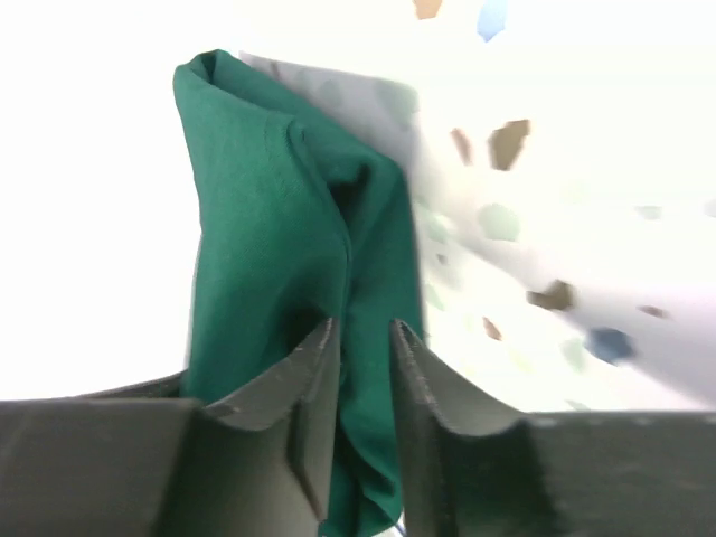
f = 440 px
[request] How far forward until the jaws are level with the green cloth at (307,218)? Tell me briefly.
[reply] 0.04 m ahead.
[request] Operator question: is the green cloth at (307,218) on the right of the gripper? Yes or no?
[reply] No.
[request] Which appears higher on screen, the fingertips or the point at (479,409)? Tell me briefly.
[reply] The fingertips are higher in the picture.
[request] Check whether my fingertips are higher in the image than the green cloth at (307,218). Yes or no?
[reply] No.
